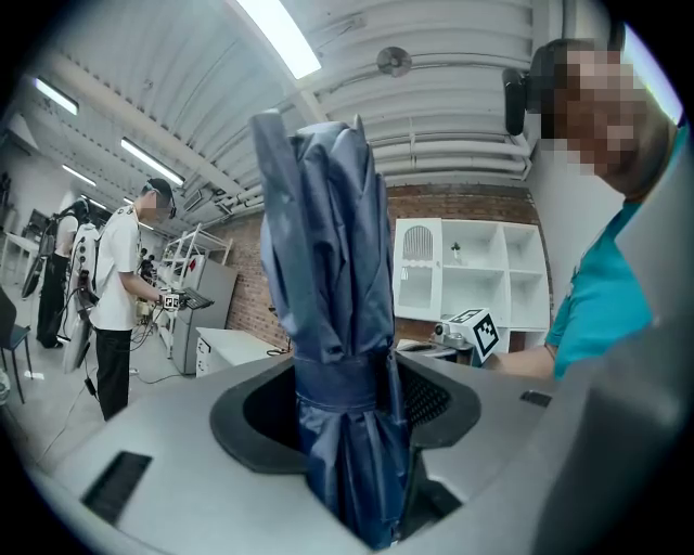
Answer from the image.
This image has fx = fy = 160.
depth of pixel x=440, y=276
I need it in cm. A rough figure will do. 86 cm
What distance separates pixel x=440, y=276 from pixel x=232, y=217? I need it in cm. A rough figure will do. 357 cm
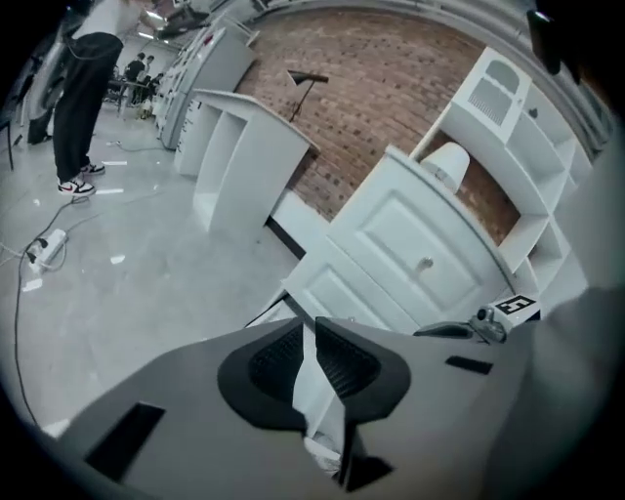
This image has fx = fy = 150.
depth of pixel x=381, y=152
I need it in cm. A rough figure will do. 77 cm
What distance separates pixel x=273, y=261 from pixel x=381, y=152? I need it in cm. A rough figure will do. 98 cm
